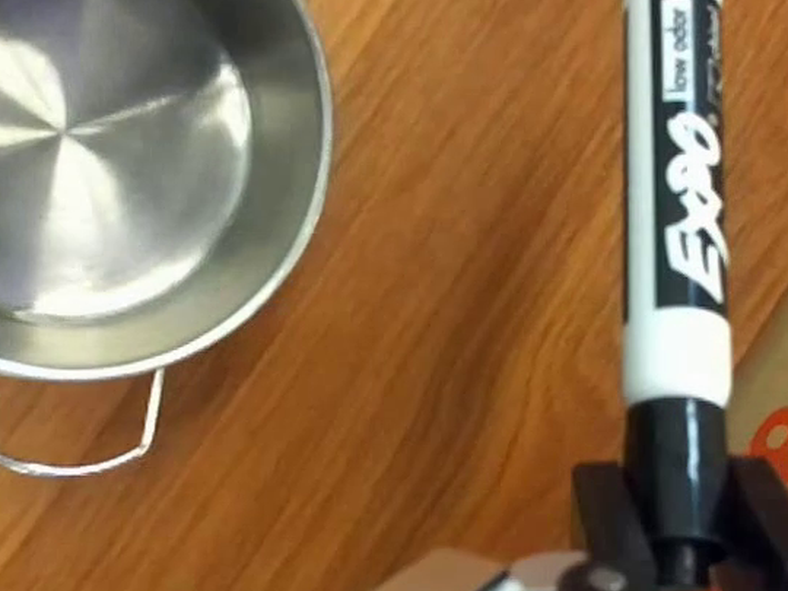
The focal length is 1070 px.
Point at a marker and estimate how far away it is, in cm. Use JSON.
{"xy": [679, 337], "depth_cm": 16.8}
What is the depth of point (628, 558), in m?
0.132
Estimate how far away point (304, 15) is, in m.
0.196
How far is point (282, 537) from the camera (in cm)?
28.8
